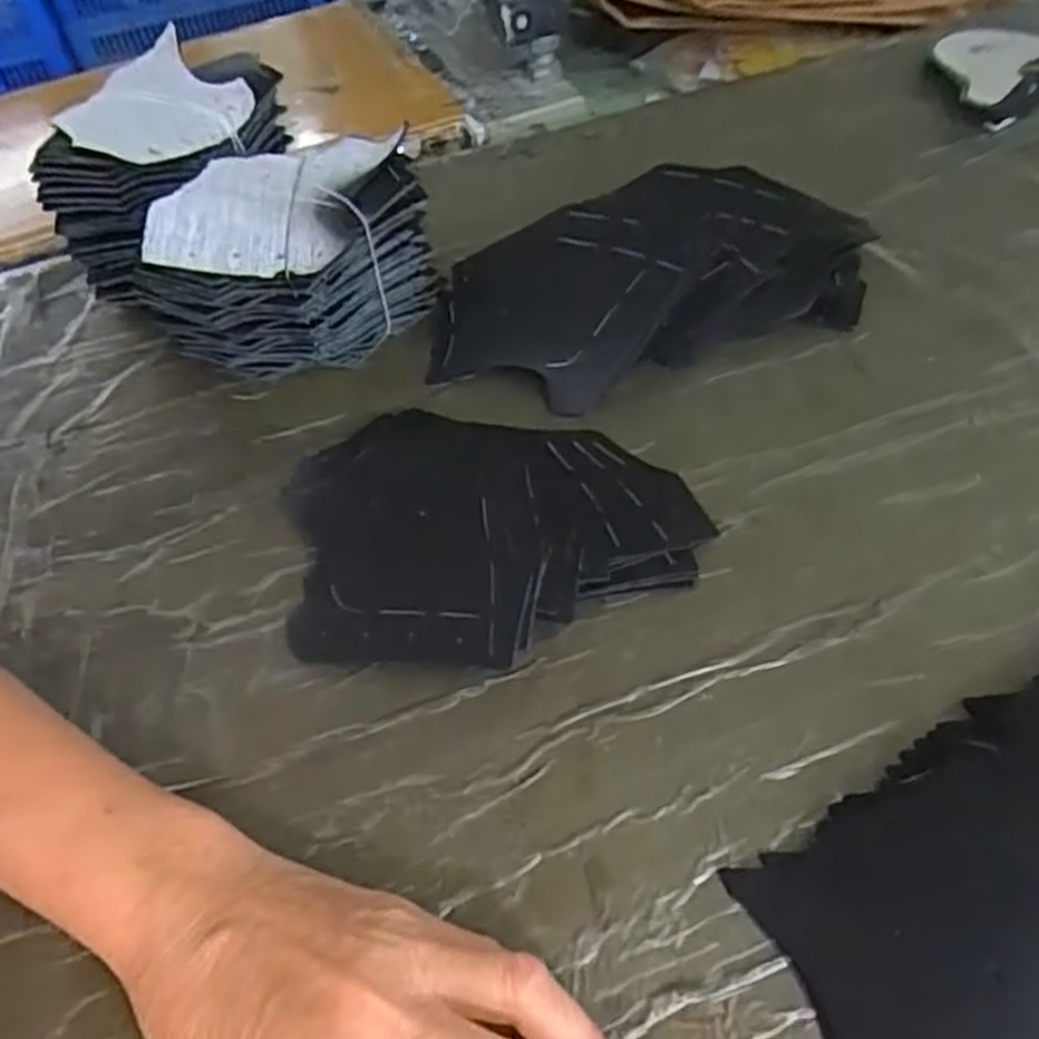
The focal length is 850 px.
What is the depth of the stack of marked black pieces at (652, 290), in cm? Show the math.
Endpoints: (425, 378), (876, 234)
True size: about 27.3 cm
Apparent size = sqrt((876 - 425)^2 + (378 - 234)^2) = 473 px
Depth = focal length * true size / apparent size = 850 * 27.3 / 473 = 49.1 cm
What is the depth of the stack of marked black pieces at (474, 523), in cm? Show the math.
Endpoints: (292, 518), (718, 531)
True size: about 19.2 cm
Apparent size = sqrt((718 - 292)^2 + (531 - 518)^2) = 426 px
Depth = focal length * true size / apparent size = 850 * 19.2 / 426 = 38.3 cm
